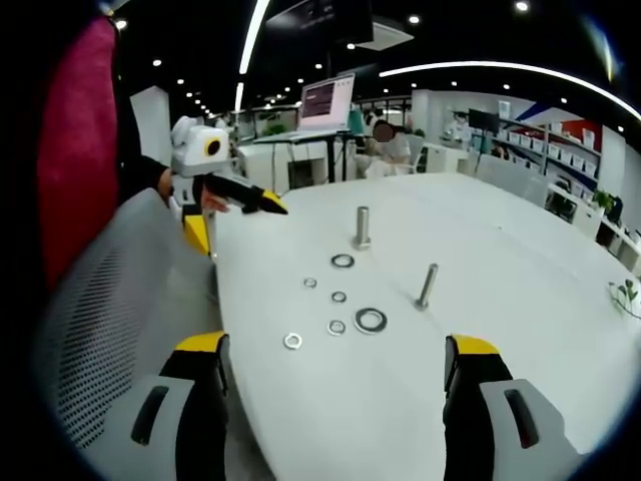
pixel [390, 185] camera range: 68 cm
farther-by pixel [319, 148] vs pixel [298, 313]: 183 cm
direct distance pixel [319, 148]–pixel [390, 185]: 162 cm
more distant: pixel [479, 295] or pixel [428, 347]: pixel [479, 295]
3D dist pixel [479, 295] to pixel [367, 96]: 545 cm
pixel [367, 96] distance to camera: 420 cm
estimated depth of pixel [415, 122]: 439 cm
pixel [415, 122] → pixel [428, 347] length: 566 cm
